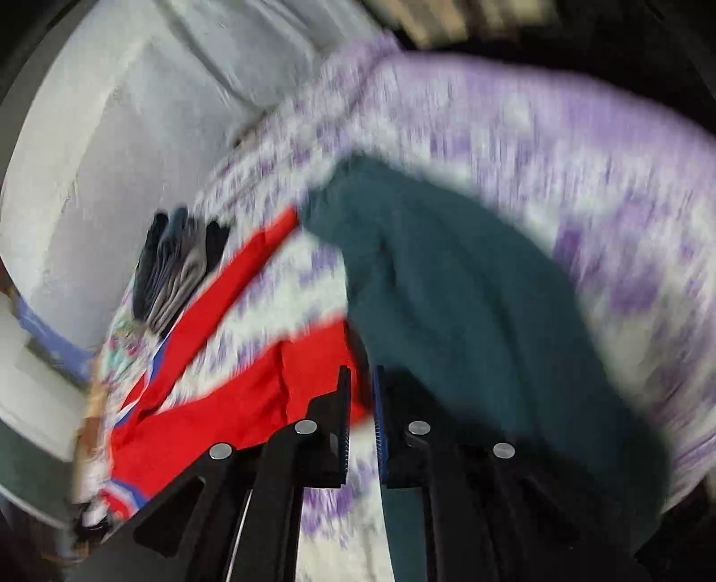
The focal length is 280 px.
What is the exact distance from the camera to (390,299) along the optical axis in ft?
0.528

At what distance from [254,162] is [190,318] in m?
0.469

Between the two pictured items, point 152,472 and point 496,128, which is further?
point 152,472

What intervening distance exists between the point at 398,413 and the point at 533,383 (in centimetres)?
6.3

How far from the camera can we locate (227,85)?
52.0cm

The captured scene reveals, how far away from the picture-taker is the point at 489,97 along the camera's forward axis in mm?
225

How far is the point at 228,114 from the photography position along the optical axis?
583mm

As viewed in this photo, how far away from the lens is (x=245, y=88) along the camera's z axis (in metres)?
0.545

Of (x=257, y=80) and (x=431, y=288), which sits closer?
(x=431, y=288)

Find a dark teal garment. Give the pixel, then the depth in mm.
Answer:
[470,305], 131 mm

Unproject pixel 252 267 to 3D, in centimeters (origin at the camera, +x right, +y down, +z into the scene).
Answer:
(-13.3, -4.6, 32.2)

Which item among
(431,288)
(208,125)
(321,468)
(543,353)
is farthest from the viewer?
(208,125)

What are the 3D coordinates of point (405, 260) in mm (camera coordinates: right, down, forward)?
(29, -27, 168)

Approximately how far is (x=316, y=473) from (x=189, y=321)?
15.10 inches

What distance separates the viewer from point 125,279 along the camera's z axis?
0.863m

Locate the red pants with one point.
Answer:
(215, 403)

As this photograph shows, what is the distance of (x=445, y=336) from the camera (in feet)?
0.433

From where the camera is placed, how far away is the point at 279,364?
19.1cm

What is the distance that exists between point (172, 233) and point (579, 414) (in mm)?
595
